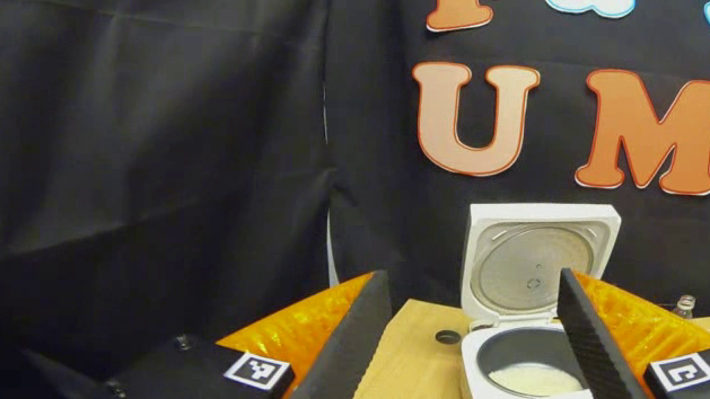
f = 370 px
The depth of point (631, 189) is 64.8cm.
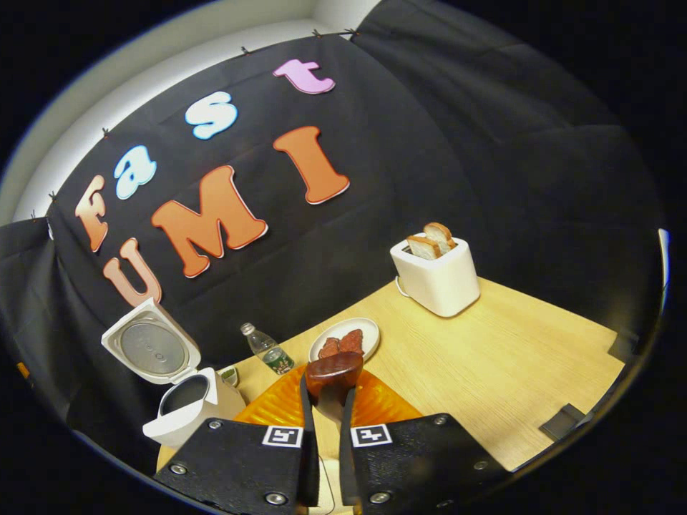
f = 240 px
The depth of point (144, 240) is 60.7cm.
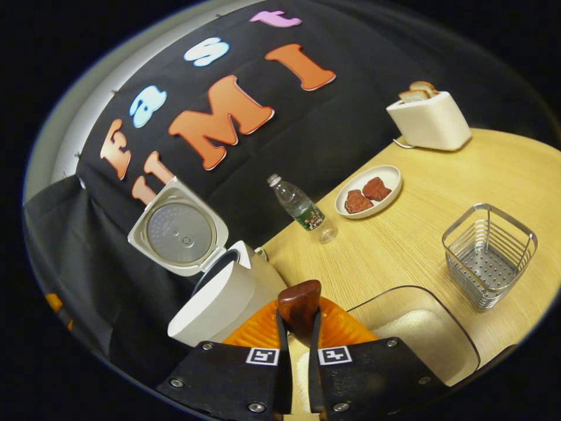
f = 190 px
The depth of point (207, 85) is 55.4cm.
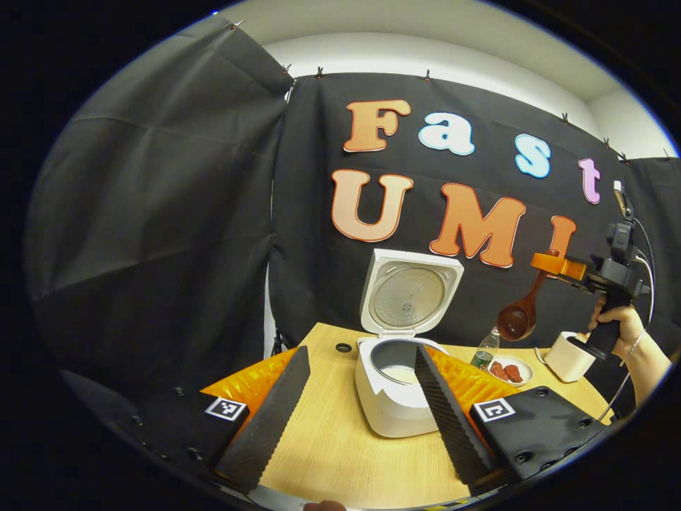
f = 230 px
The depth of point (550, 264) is 22.9cm.
